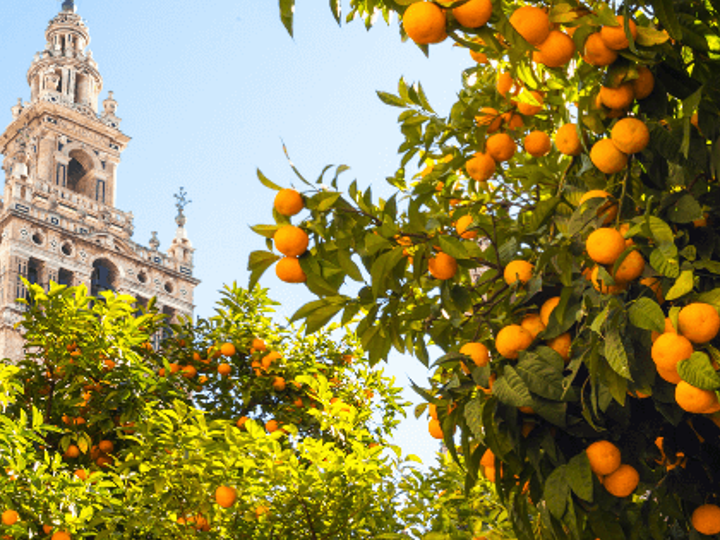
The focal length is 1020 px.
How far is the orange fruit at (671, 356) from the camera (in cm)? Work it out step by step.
Opposite edges: (682, 335), (662, 378)
Physical size ≈ 8.8 cm
Size in pixels = √((682 - 662)² + (378 - 335)²) = 47 px
Distance from the camera = focal length · physical size / size in pixels = 1020 · 8.8 / 47 = 191.0 cm
